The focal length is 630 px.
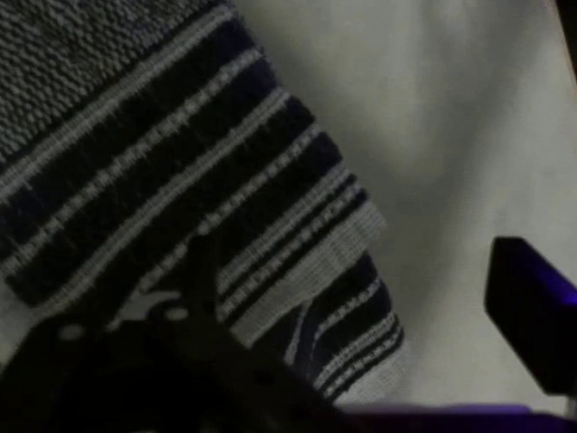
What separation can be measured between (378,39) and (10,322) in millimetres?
232

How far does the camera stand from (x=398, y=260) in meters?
0.344

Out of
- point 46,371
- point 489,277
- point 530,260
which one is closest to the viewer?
point 46,371

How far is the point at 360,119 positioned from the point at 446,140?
6.6 centimetres

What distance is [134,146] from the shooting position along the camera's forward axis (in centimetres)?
23.2

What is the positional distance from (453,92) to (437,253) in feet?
0.307

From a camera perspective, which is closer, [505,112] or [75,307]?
[75,307]

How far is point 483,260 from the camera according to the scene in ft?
1.263

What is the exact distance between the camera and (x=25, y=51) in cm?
21.0

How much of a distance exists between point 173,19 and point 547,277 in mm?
170

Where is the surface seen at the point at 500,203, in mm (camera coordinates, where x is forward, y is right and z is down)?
(395, 129, -8)

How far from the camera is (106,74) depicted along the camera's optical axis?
22.6 cm

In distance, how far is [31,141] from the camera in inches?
8.30

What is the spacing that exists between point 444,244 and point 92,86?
0.222 metres

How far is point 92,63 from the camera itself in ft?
0.735

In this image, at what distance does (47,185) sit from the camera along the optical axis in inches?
8.40

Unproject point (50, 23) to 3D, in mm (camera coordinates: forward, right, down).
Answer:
(216, -84, -68)

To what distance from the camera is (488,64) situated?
39.1cm

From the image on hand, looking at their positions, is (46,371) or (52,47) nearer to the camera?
(46,371)

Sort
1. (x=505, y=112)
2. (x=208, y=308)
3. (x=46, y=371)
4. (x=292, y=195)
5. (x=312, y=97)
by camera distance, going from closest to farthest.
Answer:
(x=46, y=371) < (x=208, y=308) < (x=292, y=195) < (x=312, y=97) < (x=505, y=112)

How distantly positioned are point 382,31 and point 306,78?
0.200 ft

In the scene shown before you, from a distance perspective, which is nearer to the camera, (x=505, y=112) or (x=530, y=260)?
(x=530, y=260)

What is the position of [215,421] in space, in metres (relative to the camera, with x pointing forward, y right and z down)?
(0.099, -0.012, 0.032)
